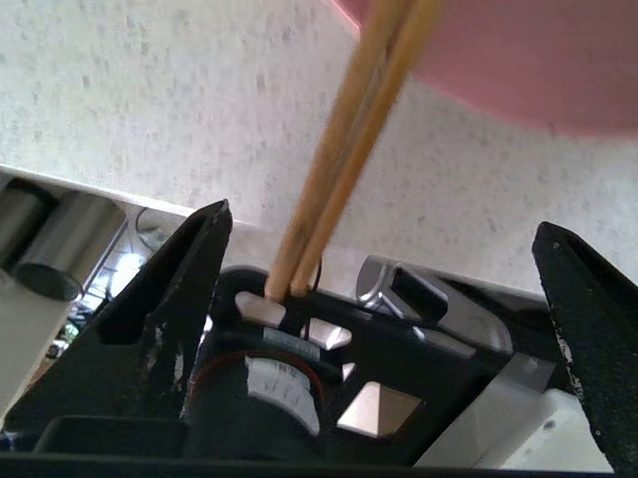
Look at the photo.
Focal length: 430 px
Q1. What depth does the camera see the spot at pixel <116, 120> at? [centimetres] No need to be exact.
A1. 18 cm

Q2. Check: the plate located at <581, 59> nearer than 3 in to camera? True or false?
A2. false

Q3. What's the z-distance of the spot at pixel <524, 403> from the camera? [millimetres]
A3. 335 mm

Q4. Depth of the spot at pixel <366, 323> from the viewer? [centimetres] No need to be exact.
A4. 29 cm

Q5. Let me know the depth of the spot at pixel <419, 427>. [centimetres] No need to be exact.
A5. 35 cm

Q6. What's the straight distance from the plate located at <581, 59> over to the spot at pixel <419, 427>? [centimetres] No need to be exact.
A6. 31 cm

